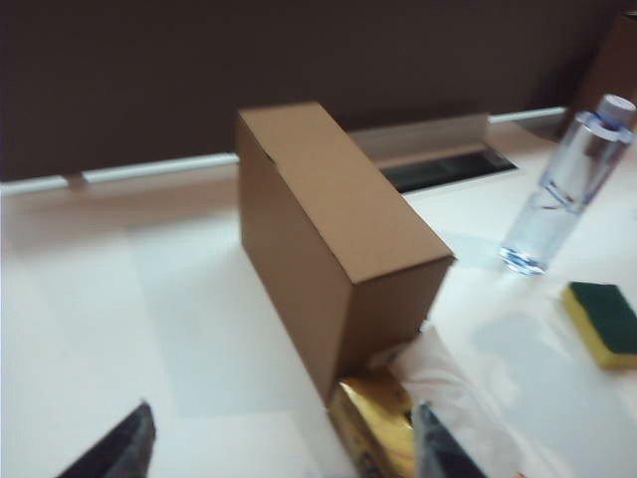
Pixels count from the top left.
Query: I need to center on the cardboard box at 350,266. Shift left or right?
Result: right
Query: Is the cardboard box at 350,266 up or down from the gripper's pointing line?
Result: down
